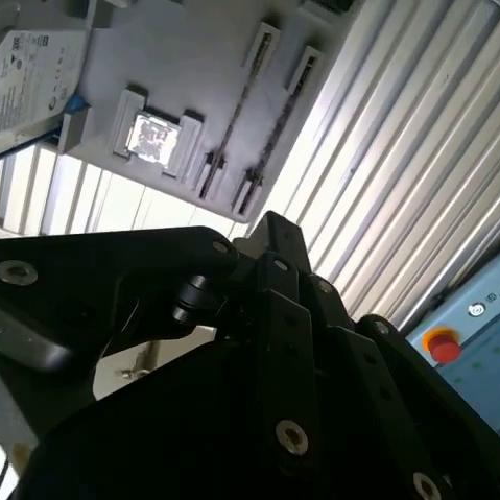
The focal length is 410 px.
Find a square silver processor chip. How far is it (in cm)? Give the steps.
Position in the image: (152, 136)
Edge pixels: (130, 130), (174, 148)
Size in pixels = √((174 − 130)² + (148 − 130)²) = 48 px
Actual size ≈ 3.6 cm
Distance from the camera = focal length × actual size / size in pixels = 410 × 3.6 / 48 = 30.8 cm
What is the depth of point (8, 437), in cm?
6.4
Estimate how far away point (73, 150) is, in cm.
34.6
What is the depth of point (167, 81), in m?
0.32
